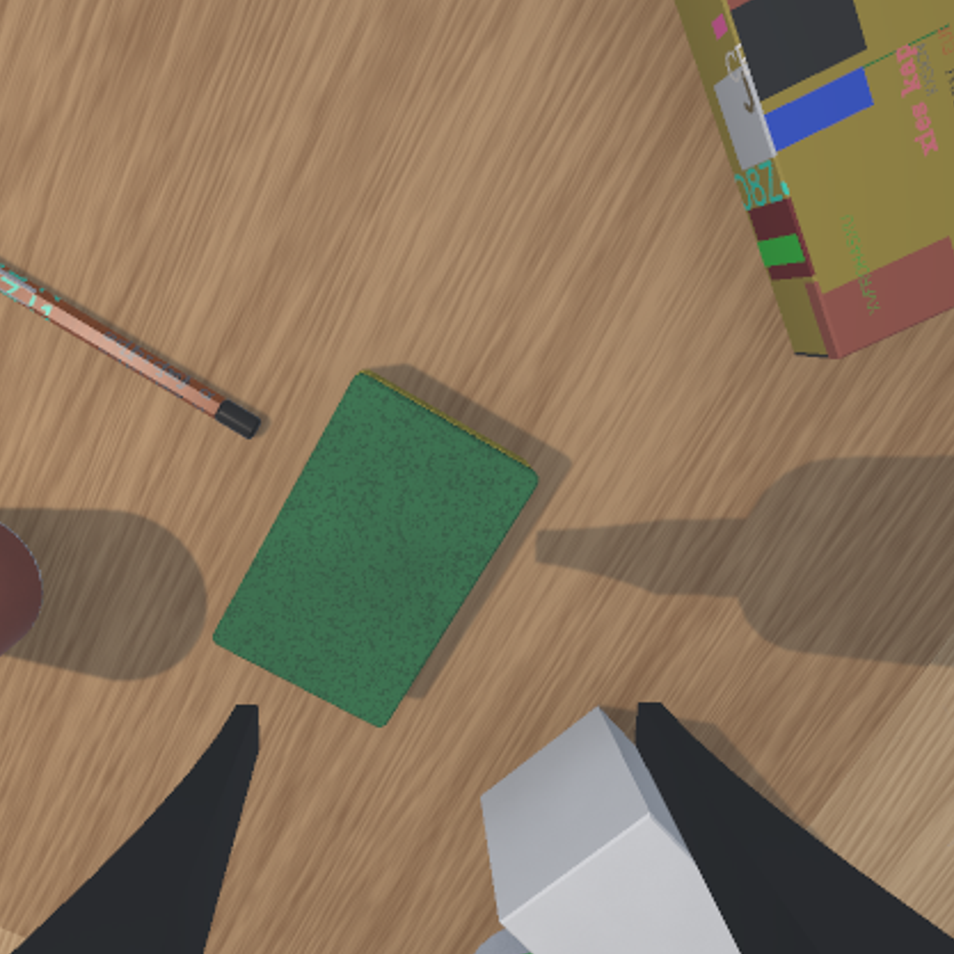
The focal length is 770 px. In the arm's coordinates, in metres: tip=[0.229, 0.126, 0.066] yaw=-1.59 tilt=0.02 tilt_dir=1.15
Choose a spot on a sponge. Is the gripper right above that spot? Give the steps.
Sponge: at (376, 550)
Going straight down, the gripper lands at: (431, 559)
Gap right in the image ≈ -0.017 m
Gap up in the image ≈ 0.004 m
Image right, in the arm's axes = (cos(yaw), sin(yaw)) = (cos(-1.59), sin(-1.59)) = (-0.019, -1.000)
Image up, in the arm's axes = (-sin(yaw), cos(yaw)) = (1.000, -0.019)
Move = gap right × image right + gap up × image up = -0.017 × (-0.019, -1.000) + 0.004 × (1.000, -0.019) = (0.004, 0.017) m
Target = tip + move = (0.229, 0.126) + (0.004, 0.017) = (0.233, 0.143) m
Distance to move = √(0.004² + 0.017²) = 0.017 m
Lined up (within 0.02 m)? 0.017 < 0.02, so yes
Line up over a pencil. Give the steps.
Pencil: at (67, 319)
Going straight down, the gripper lands at: (431, 559)
Gap right in the image ≈ -0.114 m
Gap up in the image ≈ 0.074 m
Image right, in the arm's axes = (cos(yaw), sin(yaw)) = (cos(-1.59), sin(-1.59)) = (-0.019, -1.000)
Image up, in the arm's axes = (-sin(yaw), cos(yaw)) = (1.000, -0.019)
Move = gap right × image right + gap up × image up = -0.114 × (-0.019, -1.000) + 0.074 × (1.000, -0.019) = (0.076, 0.113) m
Target = tip + move = (0.229, 0.126) + (0.076, 0.113) = (0.305, 0.239) m
Distance to move = √(0.076² + 0.113²) = 0.136 m
Lined up already (within 0.02 m)? 0.136 ≥ 0.02, so no
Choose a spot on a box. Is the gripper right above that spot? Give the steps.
Box: at (607, 884)
Going straight down, the gripper lands at: (431, 559)
Gap right in the image ≈ 0.052 m
Gap up in the image ≈ -0.088 m
Image right, in the arm's axes = (cos(yaw), sin(yaw)) = (cos(-1.59), sin(-1.59)) = (-0.019, -1.000)
Image up, in the arm's axes = (-sin(yaw), cos(yaw)) = (1.000, -0.019)
Move = gap right × image right + gap up × image up = 0.052 × (-0.019, -1.000) + (-0.088) × (1.000, -0.019) = (-0.089, -0.050) m
Target = tip + move = (0.229, 0.126) + (-0.089, -0.050) = (0.140, 0.076) m
Distance to move = √((-0.089)² + (-0.050)²) = 0.102 m
Lined up (within 0.02 m)? 0.102 ≥ 0.02, so no
